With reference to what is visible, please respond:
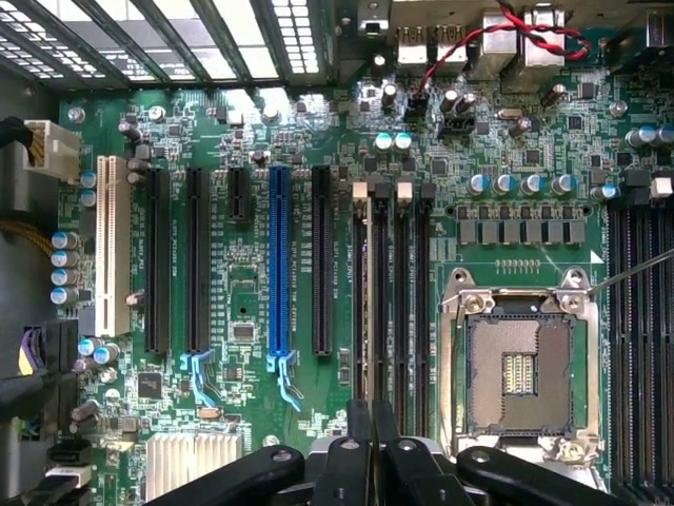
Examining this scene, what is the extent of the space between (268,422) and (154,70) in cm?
17.8

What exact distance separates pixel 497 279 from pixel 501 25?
0.369ft

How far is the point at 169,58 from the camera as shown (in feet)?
0.607

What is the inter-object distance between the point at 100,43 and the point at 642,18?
233mm

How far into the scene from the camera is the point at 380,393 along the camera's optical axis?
20.1 centimetres

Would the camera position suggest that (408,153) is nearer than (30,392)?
No

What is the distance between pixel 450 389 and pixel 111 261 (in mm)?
173

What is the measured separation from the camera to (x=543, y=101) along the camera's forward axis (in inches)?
7.93

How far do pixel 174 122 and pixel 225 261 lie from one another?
7.6 centimetres

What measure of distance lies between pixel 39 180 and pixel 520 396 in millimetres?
259

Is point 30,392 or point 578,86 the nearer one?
point 30,392

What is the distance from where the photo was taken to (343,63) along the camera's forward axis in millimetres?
208

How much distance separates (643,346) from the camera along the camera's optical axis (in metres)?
0.197

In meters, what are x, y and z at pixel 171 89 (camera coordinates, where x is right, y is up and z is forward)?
(-0.084, 0.086, 0.210)

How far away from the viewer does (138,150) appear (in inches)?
8.17

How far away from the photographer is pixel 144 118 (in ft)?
0.689

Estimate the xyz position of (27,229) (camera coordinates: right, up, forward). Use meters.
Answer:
(-0.148, 0.014, 0.197)

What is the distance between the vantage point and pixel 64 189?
0.209 meters

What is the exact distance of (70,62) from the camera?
0.605ft

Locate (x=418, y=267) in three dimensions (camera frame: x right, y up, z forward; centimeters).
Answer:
(4.0, -0.5, 20.3)

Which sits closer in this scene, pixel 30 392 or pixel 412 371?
pixel 30 392
